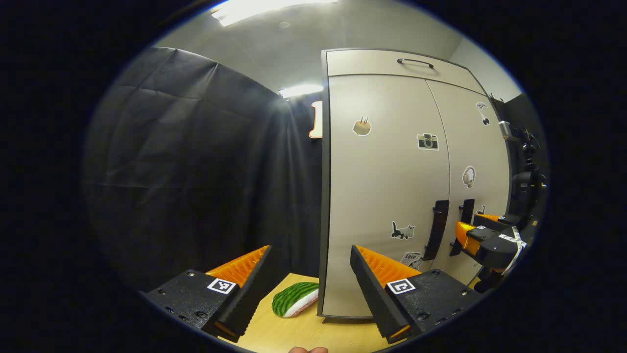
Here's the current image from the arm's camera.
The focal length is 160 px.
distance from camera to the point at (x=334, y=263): 32 cm.
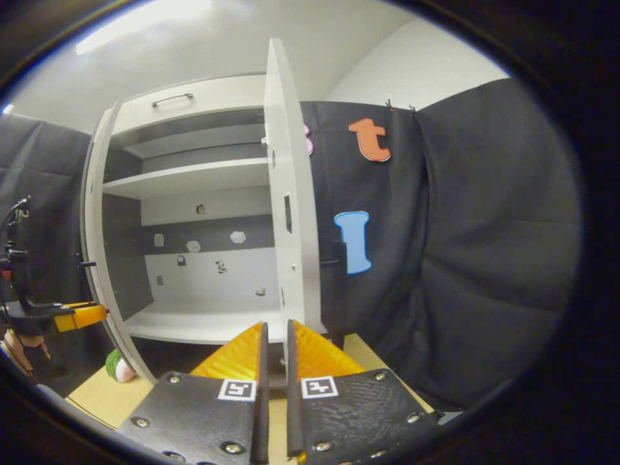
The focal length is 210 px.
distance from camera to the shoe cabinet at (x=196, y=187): 45 cm.
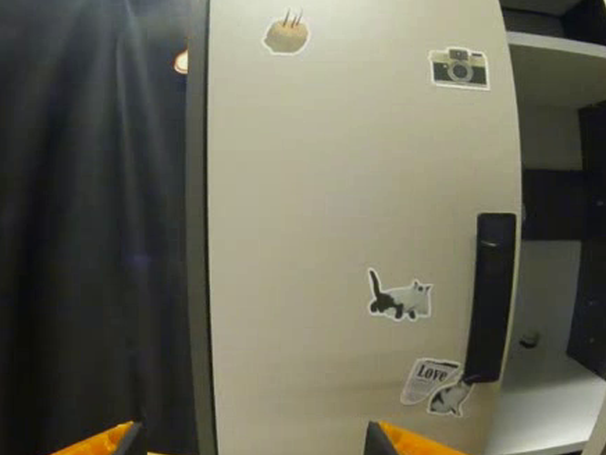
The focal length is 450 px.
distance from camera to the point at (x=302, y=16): 33 cm.
